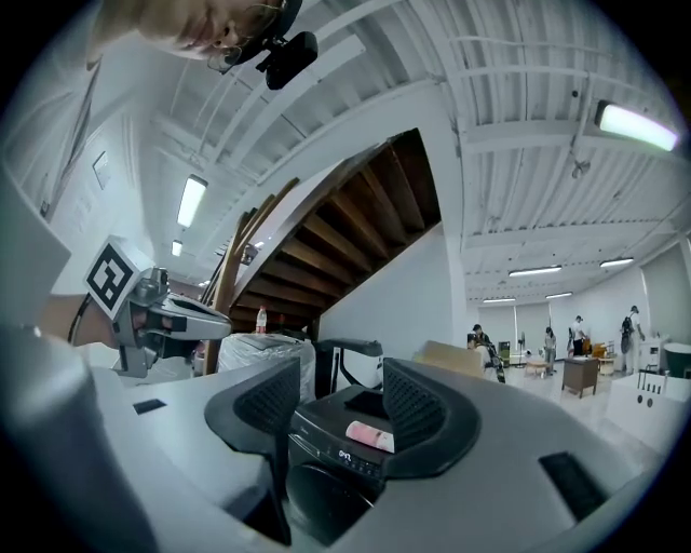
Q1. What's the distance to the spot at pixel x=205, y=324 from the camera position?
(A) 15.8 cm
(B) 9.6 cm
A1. (A)

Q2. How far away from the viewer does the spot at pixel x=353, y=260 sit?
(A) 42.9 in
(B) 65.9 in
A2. (B)

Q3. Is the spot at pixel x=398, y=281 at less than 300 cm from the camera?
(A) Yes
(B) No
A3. (A)

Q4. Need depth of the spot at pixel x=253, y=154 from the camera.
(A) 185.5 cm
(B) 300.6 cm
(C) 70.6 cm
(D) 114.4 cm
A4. (D)

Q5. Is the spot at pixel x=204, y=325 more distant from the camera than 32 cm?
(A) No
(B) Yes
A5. (A)

